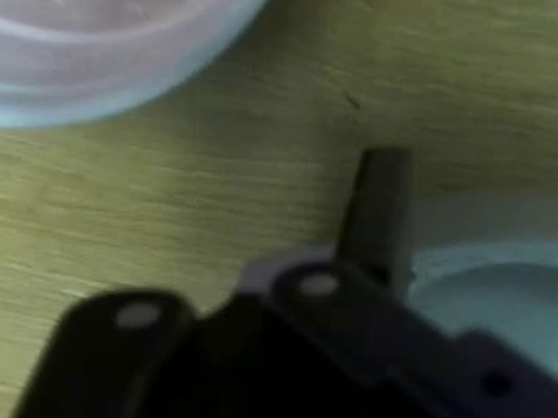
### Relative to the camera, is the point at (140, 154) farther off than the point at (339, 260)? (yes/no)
Yes

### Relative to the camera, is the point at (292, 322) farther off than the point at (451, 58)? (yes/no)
No

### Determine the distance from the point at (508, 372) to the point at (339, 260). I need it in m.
0.035

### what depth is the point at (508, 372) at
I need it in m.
0.094

